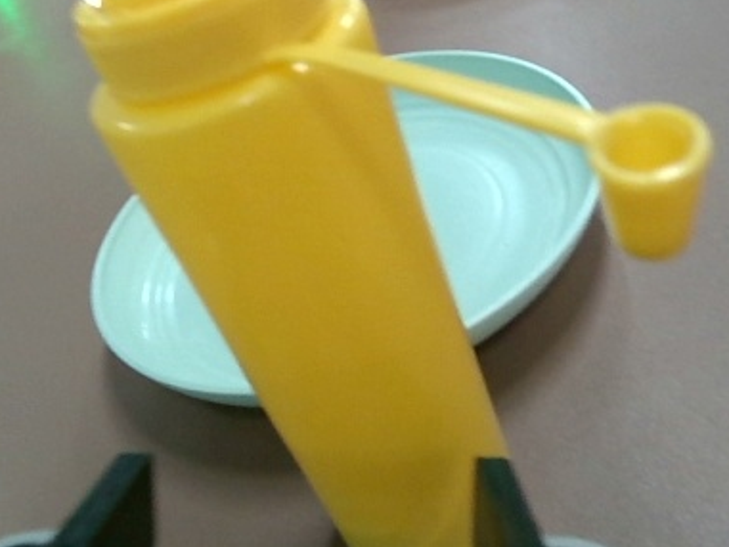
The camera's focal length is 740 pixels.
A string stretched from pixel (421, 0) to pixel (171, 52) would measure thirty-eight centimetres.
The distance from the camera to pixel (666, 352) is twenty-one centimetres.
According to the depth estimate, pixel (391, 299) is fourteen centimetres from the camera.
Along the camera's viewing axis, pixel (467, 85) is eight centimetres out.
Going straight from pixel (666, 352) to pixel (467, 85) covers sixteen centimetres.
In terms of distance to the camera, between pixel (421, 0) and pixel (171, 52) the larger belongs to pixel (421, 0).
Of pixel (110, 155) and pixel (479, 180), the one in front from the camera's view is pixel (479, 180).
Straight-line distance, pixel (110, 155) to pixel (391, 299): thirty-three centimetres.
